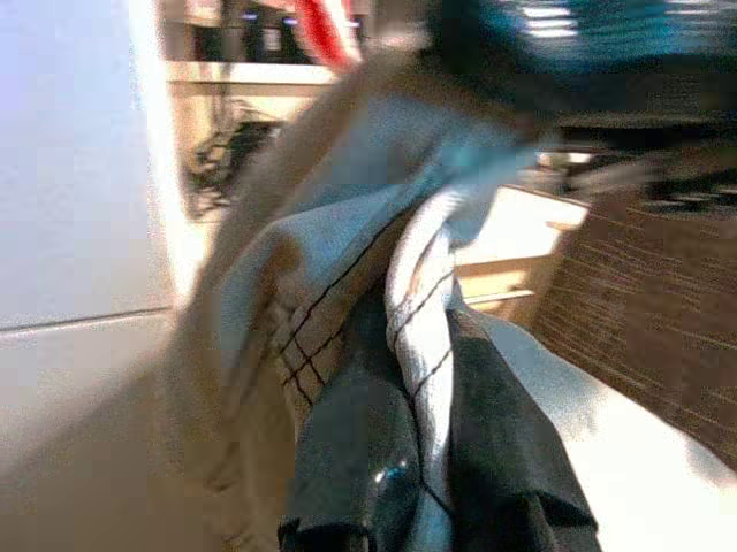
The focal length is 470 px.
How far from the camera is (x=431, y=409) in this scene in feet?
0.197

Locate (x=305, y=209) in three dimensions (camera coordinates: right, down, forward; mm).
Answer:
(-14, -13, 94)

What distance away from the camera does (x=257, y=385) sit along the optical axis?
110 mm

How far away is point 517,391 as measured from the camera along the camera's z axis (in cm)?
6.4

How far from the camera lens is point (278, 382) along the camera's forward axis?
4.10 inches

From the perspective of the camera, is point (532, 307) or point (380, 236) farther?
point (532, 307)

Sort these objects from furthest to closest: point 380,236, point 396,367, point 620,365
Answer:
point 620,365, point 380,236, point 396,367

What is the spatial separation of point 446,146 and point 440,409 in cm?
4.7

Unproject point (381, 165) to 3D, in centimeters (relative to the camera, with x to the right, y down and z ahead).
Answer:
(0.2, -2.1, 8.7)

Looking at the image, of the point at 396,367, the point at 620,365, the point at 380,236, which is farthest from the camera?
the point at 620,365

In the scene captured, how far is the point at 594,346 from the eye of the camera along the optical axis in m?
0.581

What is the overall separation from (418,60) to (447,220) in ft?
0.095

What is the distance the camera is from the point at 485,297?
2.057 ft

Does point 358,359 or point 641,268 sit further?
point 641,268

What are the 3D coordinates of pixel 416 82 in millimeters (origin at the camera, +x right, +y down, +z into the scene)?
(8, -35, 83)

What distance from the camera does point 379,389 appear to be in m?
0.061

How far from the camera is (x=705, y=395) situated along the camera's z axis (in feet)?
1.531

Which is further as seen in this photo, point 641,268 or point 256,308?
point 641,268

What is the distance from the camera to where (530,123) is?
0.272 ft

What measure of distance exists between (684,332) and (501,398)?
541 millimetres

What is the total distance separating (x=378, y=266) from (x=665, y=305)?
546 millimetres

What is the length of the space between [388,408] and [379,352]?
0.035ft
